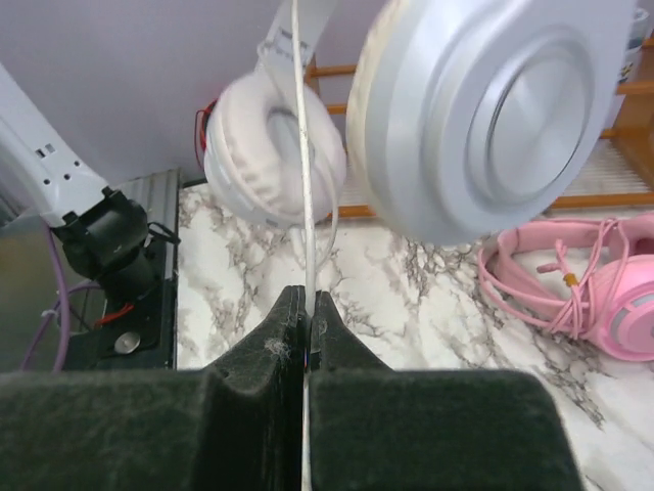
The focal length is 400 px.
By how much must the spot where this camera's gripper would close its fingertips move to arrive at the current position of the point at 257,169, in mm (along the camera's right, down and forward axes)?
(-29, -57, 41)

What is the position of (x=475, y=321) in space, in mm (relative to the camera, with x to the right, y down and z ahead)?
(161, 81, 442)

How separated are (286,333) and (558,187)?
0.335 ft

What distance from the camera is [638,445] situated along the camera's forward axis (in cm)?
33.7

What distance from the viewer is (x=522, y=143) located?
11.4 centimetres

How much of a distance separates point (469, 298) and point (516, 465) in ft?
1.522

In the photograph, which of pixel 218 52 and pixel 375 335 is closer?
pixel 375 335

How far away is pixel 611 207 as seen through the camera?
54.4 centimetres

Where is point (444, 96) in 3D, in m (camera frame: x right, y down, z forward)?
(0.030, -0.040, 0.105)

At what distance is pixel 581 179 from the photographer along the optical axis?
591mm

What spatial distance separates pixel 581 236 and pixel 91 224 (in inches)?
21.72

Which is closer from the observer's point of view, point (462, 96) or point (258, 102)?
point (462, 96)

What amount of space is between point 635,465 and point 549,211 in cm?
32.4

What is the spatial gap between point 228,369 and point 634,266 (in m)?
0.395

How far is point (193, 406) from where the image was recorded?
4.0 centimetres

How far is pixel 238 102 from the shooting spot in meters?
0.202

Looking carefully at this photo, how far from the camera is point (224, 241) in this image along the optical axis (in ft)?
1.925

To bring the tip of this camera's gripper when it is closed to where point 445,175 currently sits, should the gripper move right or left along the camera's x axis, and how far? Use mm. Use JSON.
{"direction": "right", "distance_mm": 39}

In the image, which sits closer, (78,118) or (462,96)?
(462,96)

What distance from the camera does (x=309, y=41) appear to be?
9.83 inches

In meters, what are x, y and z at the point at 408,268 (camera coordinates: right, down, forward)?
(0.099, 0.025, 0.510)

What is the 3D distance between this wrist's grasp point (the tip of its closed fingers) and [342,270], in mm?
371

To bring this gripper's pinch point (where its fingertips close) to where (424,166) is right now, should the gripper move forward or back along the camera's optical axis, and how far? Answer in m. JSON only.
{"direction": "back", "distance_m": 0.033}

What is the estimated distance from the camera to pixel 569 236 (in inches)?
18.73

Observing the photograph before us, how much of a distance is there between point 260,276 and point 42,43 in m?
0.463

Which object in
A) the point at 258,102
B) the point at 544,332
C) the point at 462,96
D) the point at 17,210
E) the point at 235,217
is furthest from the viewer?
the point at 17,210

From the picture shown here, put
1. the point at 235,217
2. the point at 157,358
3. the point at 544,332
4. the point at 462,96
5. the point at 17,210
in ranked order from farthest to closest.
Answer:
the point at 17,210, the point at 235,217, the point at 157,358, the point at 544,332, the point at 462,96
